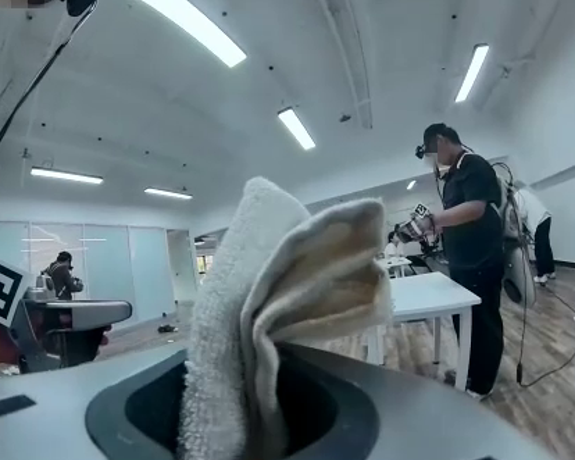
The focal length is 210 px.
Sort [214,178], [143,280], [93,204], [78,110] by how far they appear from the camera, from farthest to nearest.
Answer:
[214,178] > [143,280] > [93,204] > [78,110]

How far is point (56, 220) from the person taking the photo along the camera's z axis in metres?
2.450

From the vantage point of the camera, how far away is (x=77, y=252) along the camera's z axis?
9.075 feet

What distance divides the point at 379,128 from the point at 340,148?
0.918 metres

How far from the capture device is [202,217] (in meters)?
5.745

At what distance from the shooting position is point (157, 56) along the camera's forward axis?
5.885ft

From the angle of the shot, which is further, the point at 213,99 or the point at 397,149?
the point at 397,149

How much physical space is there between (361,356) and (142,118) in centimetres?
443.4

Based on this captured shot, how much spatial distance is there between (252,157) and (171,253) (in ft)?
10.903

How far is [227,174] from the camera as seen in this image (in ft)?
17.897

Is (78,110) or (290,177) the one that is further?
(290,177)

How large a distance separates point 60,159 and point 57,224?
1.299 meters

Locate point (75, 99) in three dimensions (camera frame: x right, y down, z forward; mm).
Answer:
(-2811, -1933, 1696)

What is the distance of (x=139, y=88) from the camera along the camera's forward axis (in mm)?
2114

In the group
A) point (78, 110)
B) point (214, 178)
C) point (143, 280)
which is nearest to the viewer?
point (78, 110)

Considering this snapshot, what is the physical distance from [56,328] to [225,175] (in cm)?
578.0

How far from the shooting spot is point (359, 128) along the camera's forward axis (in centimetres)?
433.5

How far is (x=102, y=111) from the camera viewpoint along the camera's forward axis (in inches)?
84.56

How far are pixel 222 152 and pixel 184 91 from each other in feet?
6.295

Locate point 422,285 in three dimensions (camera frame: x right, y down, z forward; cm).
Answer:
(94.8, 36.7, 137.5)

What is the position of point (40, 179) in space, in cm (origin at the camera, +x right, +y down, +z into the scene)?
(-456.3, -104.5, 219.8)

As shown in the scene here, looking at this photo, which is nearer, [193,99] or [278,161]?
[193,99]

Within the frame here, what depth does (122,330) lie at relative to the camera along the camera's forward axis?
3253mm
